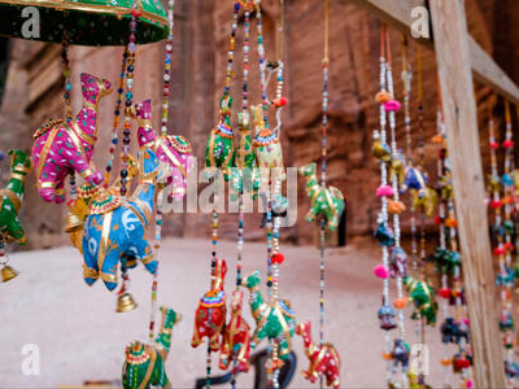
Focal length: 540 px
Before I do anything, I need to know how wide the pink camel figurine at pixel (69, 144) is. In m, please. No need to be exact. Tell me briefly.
The pink camel figurine at pixel (69, 144) is roughly 0.06 m across.
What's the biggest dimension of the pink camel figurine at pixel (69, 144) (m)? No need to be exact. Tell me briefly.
The longest measurement of the pink camel figurine at pixel (69, 144) is around 0.10 m.
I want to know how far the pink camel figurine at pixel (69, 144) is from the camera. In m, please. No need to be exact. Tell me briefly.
Looking through the camera, the pink camel figurine at pixel (69, 144) is about 0.39 m away.
